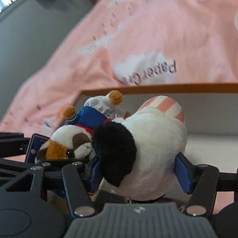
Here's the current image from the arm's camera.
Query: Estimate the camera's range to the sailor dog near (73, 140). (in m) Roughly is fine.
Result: approximately 0.16m
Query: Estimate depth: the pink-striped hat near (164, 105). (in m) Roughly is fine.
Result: approximately 0.16m
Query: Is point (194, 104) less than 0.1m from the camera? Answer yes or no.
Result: no
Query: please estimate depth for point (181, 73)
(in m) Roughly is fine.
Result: approximately 0.33m
